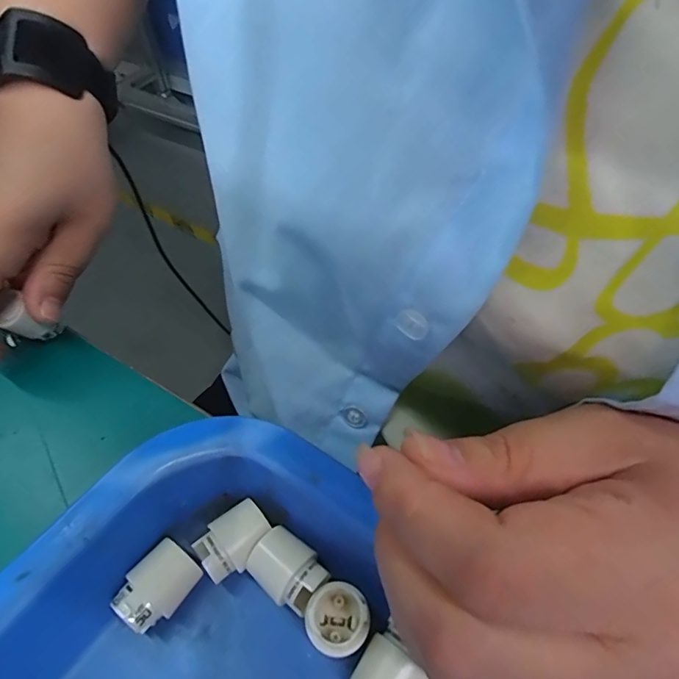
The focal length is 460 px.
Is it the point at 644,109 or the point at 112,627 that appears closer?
the point at 644,109

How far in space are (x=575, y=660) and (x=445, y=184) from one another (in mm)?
109

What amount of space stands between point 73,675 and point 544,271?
0.203 metres

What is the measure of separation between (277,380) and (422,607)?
13.3 centimetres

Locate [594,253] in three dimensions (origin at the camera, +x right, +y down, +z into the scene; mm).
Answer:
(64, -22, 116)

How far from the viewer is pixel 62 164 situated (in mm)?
213

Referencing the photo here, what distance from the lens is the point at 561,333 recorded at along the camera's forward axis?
12.7 cm

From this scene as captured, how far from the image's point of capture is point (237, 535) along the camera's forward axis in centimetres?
17.4

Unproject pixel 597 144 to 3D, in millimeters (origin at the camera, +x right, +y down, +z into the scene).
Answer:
(62, -47, 110)

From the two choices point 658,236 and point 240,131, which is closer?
point 658,236

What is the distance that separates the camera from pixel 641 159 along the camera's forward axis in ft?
0.352

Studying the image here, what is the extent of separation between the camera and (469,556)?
8.8 cm

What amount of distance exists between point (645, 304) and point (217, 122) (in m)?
0.145

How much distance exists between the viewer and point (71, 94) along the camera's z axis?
22.1cm

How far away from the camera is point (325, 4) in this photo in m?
0.113

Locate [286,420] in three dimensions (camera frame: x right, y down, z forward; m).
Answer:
(-0.026, 0.040, 0.226)

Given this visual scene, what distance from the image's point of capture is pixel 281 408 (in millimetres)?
224

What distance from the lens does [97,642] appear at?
0.164 meters

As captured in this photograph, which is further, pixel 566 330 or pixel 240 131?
pixel 240 131

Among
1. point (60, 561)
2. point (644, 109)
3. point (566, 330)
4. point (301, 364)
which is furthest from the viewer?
point (301, 364)

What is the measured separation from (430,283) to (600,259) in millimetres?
43

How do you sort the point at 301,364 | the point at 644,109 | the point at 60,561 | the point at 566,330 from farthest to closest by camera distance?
the point at 301,364 > the point at 60,561 > the point at 566,330 > the point at 644,109

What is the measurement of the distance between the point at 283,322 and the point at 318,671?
0.432 ft
